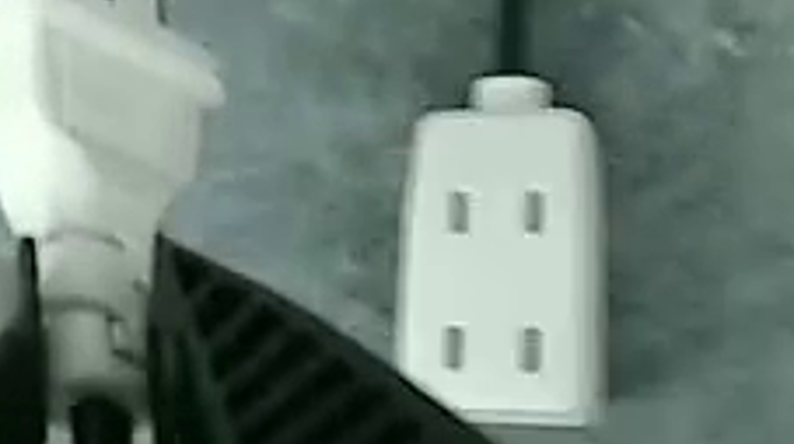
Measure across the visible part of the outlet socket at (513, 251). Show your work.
Physical size ≈ 3.2 cm
Edge pixels: (400, 251), (603, 251)
Size in the image = 603 - 400 = 203 px
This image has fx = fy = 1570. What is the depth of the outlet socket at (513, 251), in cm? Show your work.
Distance from the camera = focal length × physical size / size in the image = 1570 × 3.2 / 203 = 24.7 cm
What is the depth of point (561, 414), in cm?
24.0
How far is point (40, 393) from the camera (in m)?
0.121
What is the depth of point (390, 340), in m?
0.270
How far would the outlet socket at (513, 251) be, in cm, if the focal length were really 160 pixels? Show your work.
Distance from the camera = focal length × physical size / size in the image = 160 × 3.2 / 203 = 2.5 cm
